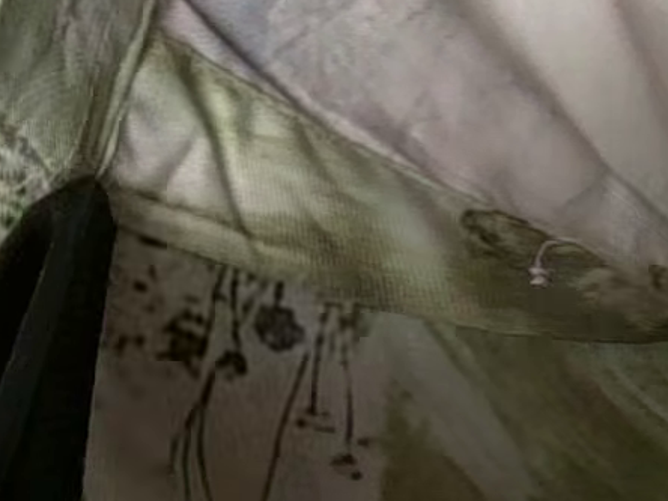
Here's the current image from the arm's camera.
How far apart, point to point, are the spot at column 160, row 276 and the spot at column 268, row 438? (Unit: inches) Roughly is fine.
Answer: about 1 in
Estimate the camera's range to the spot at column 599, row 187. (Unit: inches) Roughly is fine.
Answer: about 7 in
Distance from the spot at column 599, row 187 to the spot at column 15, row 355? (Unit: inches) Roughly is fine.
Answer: about 5 in
